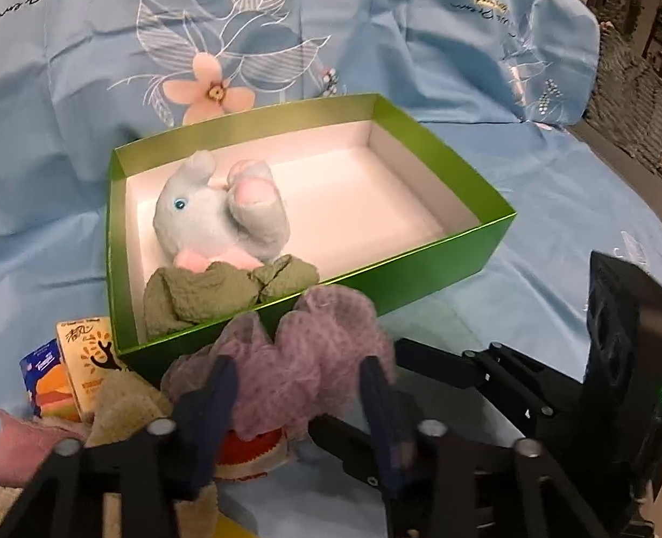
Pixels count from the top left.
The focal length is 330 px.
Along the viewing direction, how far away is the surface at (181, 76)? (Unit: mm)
approximately 231 millimeters
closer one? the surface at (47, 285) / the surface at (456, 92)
the surface at (47, 285)
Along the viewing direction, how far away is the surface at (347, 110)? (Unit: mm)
approximately 315 millimeters
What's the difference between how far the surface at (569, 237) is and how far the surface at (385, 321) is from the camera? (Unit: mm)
approximately 101 millimeters
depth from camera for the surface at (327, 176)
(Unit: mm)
approximately 323 millimeters
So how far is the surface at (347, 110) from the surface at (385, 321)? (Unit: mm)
approximately 218 millimeters
